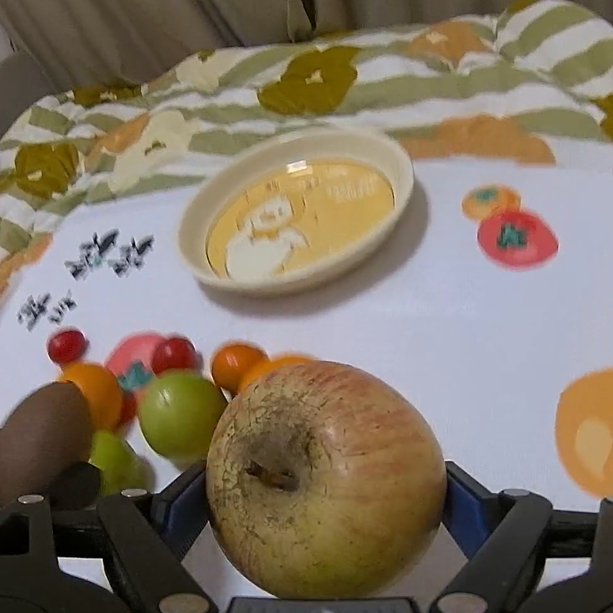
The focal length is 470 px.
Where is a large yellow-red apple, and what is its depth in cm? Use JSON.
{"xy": [325, 477], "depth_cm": 10.1}
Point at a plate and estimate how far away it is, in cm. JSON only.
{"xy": [301, 208], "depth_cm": 38.5}
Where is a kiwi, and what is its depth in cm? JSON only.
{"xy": [47, 435], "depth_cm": 15.9}
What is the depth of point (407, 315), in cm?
29.9
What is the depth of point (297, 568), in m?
0.10
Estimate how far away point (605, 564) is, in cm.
6.1
